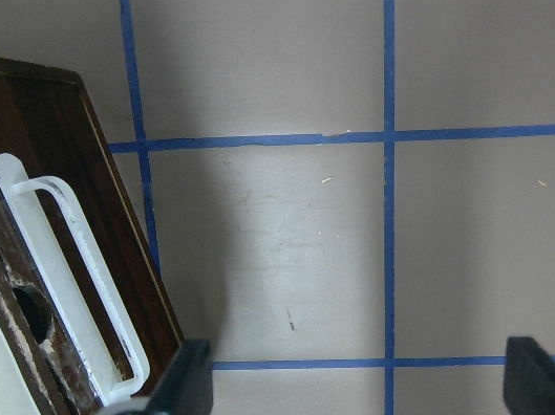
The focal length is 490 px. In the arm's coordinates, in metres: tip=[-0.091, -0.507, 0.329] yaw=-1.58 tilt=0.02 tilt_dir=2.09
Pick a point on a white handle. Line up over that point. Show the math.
White handle: pixel (18, 188)
Where the gripper would land: (346, 197)
Gap right in the picture ≈ -0.212 m
Gap up in the picture ≈ 0.034 m
Picture right, in the arm's axes = (cos(yaw), sin(yaw)) = (cos(-1.58), sin(-1.58)) = (-0.009, -1.000)
Picture up, in the arm's axes = (-sin(yaw), cos(yaw)) = (1.000, -0.009)
Move = gap right × picture right + gap up × picture up = -0.212 × (-0.009, -1.000) + 0.034 × (1.000, -0.009) = (0.036, 0.212) m
Target = tip + move = (-0.091, -0.507) + (0.036, 0.212) = (-0.055, -0.295) m
Distance to move = √(0.036² + 0.212²) = 0.215 m
Lined up already (within 0.02 m)? 0.215 ≥ 0.02, so no
